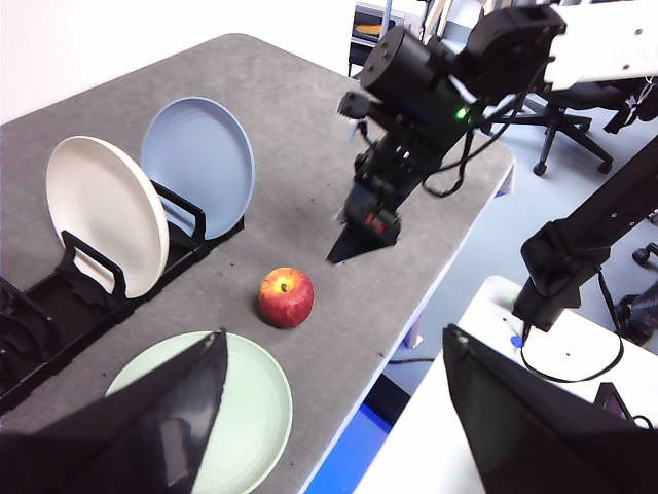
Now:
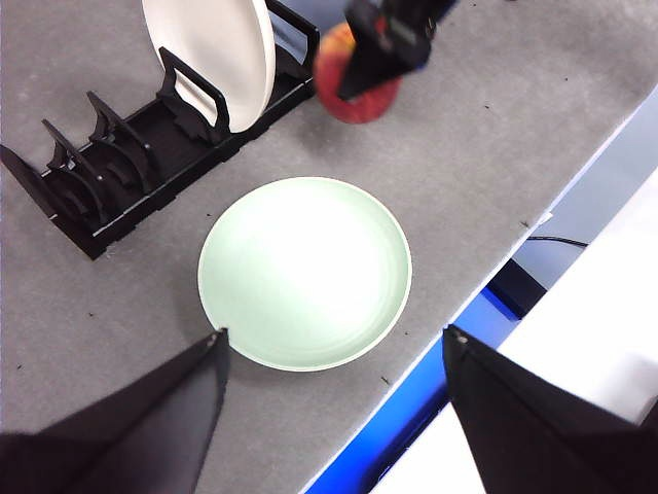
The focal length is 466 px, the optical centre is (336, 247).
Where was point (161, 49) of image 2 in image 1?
[64, 232]
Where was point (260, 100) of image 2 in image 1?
[155, 271]
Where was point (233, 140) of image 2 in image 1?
[129, 304]
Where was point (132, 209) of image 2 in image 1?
[29, 377]
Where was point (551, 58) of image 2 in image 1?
hidden
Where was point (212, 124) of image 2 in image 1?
[109, 291]
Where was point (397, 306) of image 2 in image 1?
[281, 439]
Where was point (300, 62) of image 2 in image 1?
[189, 235]
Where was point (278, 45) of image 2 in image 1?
[170, 222]
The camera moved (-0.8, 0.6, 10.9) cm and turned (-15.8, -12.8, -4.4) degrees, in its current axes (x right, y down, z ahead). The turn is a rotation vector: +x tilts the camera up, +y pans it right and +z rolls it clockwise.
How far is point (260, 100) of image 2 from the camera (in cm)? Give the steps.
Same point in image 1: (155, 271)
Lens distortion: small
Without the rotation = (155, 271) rotated by (15.8, 12.8, 4.4) degrees = (268, 133)
Shift in y = 133 - 100 = 33 px
Pixels from centre = 133 - 247 = -114 px
Depth = (focal length × move down - pixels from centre × move ahead) / shift = (466 × 0.6 - (-114) × 10.9) / 33 = (279.6 - (-1242.6)) / 33 = 1522.2 / 33 = 46.1 cm
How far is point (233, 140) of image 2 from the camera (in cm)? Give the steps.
Same point in image 1: (129, 304)
Lens distortion: small
Without the rotation = (129, 304) rotated by (15.8, 12.8, 4.4) degrees = (245, 163)
Shift in y = 163 - 140 = 23 px
Pixels from centre = 163 - 247 = -84 px
Depth = (focal length × move down - pixels from centre × move ahead) / shift = (466 × 0.6 - (-84) × 10.9) / 23 = (279.6 - (-915.6)) / 23 = 1195.2 / 23 = 52.0 cm
